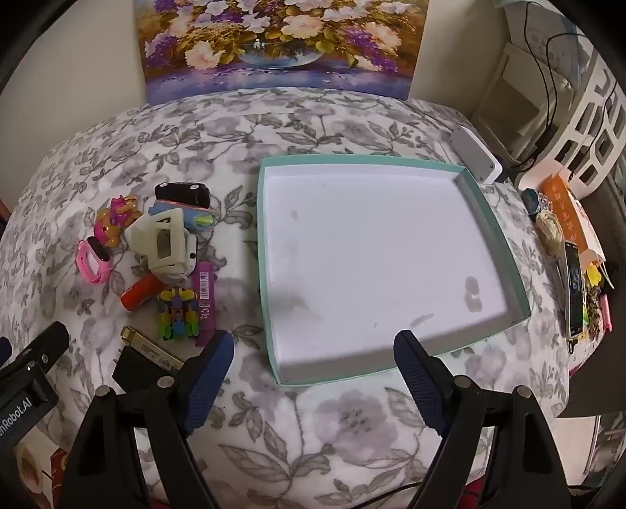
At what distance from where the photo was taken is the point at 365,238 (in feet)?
0.81

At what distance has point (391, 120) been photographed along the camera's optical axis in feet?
1.14

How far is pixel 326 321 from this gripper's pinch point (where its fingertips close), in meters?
0.08

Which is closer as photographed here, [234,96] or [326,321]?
[326,321]

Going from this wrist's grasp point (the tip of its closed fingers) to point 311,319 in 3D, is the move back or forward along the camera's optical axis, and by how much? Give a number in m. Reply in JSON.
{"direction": "forward", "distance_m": 0.080}

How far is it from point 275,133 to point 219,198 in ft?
0.47

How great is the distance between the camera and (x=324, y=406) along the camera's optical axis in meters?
0.18

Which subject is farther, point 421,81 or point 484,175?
point 421,81

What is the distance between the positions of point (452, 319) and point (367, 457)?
0.16m

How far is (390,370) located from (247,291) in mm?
150

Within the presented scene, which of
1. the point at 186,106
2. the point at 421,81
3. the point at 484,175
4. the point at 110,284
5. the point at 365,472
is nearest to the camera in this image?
the point at 365,472

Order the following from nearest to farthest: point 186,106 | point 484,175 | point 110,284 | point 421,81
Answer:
point 110,284
point 484,175
point 186,106
point 421,81

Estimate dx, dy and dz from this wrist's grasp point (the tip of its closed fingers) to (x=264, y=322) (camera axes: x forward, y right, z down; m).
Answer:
(0.047, -0.037, 0.004)

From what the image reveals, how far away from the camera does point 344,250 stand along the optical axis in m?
0.24

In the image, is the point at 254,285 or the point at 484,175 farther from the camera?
the point at 484,175

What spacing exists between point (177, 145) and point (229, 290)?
260 millimetres

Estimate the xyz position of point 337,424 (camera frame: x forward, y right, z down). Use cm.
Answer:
(17.3, 2.2, 13.1)

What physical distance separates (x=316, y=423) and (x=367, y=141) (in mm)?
367

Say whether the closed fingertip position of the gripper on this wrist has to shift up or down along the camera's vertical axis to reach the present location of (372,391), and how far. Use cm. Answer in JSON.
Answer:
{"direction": "down", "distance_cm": 7.0}

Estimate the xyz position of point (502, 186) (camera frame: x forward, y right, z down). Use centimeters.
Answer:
(33.0, 36.1, -15.6)

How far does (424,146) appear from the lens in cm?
33.8

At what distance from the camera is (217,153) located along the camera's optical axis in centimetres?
29.1

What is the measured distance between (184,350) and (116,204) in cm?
17.5

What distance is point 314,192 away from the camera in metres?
0.27

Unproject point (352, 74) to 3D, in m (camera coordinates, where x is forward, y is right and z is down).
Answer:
(0.371, 0.084, -0.401)

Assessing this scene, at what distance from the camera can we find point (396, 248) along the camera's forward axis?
0.806 feet

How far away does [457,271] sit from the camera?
240mm
